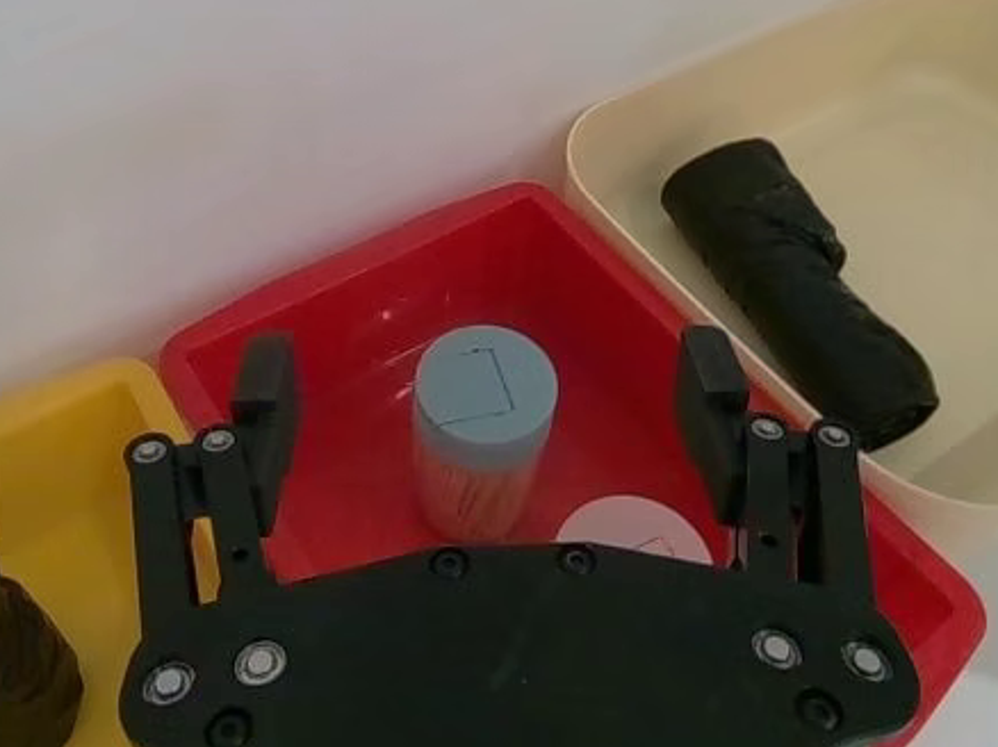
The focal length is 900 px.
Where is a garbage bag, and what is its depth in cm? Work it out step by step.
Pixel: (800, 290)
Edge pixels: (703, 156), (906, 436)
Size in pixels = √((906 − 703)² + (436 − 156)²) = 346 px
Physical size ≈ 16.9 cm
Distance from the camera = focal length × physical size / size in pixels = 900 × 16.9 / 346 = 44.0 cm
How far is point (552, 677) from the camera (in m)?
0.097
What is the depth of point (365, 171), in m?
0.374
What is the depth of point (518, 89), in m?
0.397
